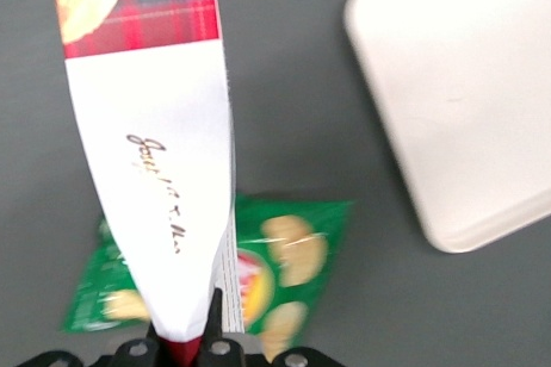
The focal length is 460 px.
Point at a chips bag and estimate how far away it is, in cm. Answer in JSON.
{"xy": [295, 260], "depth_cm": 35.0}
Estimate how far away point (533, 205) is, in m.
0.436
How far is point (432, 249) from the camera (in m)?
0.435
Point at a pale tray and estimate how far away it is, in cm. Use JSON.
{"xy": [503, 68], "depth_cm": 41.2}
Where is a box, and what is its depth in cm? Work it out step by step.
Pixel: (159, 153)
Edges: (92, 176), (234, 151)
Span in pixels = sqrt((234 - 92)**2 + (176 - 151)**2) = 144 px
Physical span ~ 4.0 cm
Depth = focal length * physical span / span in pixels = 460 * 4.0 / 144 = 12.8 cm
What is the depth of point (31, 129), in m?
0.389
